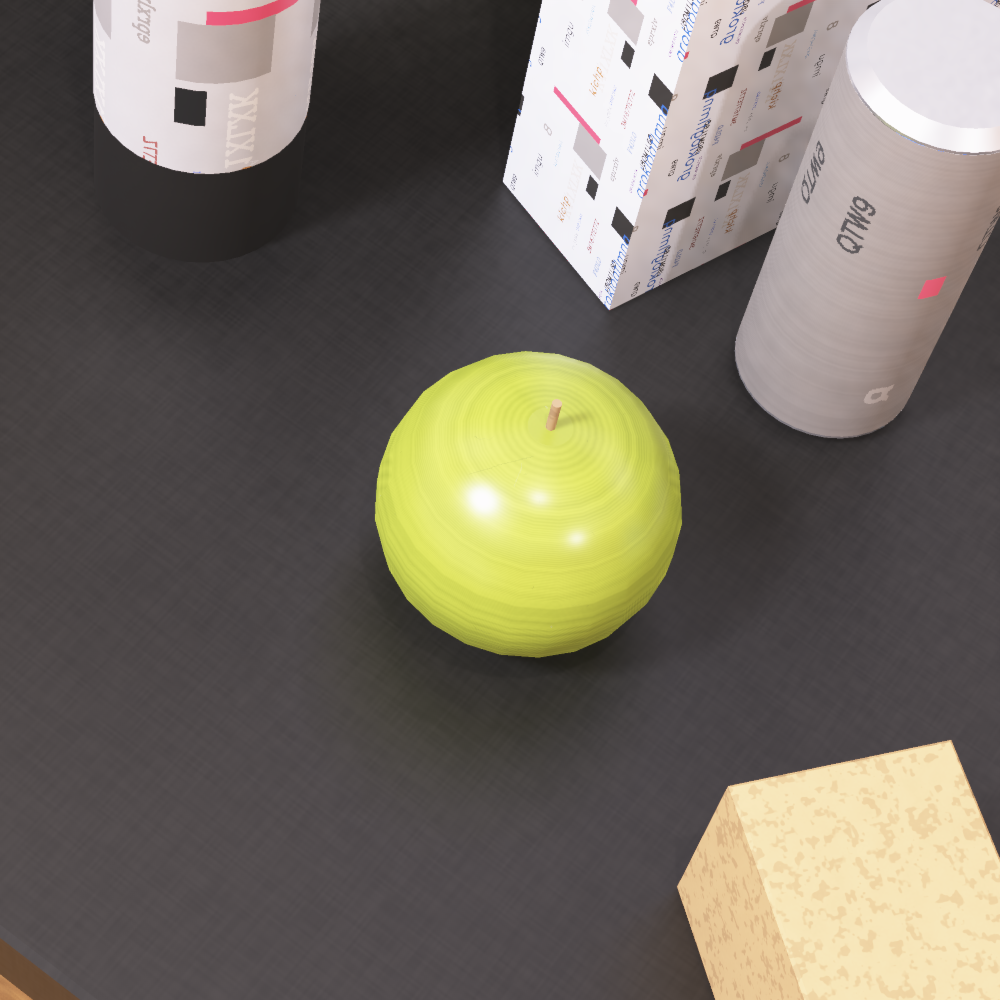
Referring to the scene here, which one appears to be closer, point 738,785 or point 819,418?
point 738,785

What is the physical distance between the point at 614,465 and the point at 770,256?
0.101 metres

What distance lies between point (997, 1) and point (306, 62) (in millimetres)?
204

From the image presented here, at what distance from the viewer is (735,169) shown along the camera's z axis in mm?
689

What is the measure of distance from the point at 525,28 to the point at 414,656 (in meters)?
0.229

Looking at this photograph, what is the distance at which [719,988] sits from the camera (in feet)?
1.962

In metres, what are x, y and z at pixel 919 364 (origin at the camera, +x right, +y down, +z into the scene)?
(0.116, -0.038, 0.676)

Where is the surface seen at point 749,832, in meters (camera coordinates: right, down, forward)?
(0.057, 0.077, 0.561)

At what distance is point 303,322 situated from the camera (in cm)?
69.5

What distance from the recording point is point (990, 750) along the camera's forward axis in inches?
25.67

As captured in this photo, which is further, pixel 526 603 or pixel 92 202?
pixel 92 202

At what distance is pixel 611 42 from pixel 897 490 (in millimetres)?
152

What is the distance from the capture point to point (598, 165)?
0.680 metres

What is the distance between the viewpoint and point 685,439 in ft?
2.270

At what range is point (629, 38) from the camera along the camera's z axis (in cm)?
63.8

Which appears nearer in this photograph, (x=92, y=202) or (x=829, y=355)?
(x=829, y=355)

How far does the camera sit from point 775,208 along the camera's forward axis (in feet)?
2.381
